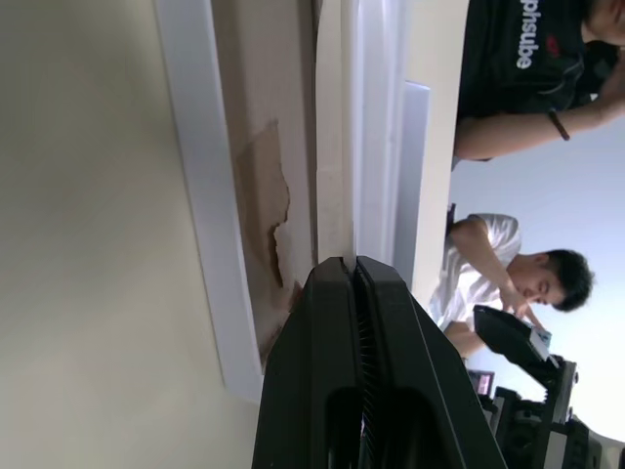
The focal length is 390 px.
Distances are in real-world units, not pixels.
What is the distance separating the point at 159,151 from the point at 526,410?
225mm

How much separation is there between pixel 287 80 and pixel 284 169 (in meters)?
0.033

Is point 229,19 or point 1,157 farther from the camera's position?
point 229,19

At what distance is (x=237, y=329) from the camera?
5.61 inches

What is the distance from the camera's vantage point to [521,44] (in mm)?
793

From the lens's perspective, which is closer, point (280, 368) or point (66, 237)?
point (280, 368)

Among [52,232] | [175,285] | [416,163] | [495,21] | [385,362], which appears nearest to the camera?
[385,362]

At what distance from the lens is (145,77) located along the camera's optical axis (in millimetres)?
100

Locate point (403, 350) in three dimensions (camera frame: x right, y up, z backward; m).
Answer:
(0.015, -0.019, -0.062)

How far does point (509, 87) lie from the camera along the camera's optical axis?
0.830m

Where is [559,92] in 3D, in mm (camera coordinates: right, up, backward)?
(533, 311, -822)

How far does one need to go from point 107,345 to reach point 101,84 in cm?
6.9

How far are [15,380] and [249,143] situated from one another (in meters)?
0.091

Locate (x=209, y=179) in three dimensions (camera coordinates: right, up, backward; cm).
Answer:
(-3.1, 1.7, -11.8)

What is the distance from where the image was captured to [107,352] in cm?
10.7

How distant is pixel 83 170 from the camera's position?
91 millimetres

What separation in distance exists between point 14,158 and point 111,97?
2.6 cm

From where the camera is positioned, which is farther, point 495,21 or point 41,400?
point 495,21

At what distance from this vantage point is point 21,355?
0.088 m

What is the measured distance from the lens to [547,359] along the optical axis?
20.6 centimetres

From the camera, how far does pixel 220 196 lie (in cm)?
12.0

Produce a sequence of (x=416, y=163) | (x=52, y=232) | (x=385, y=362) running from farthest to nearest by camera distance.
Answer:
(x=416, y=163) → (x=52, y=232) → (x=385, y=362)

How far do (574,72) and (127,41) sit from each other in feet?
3.190
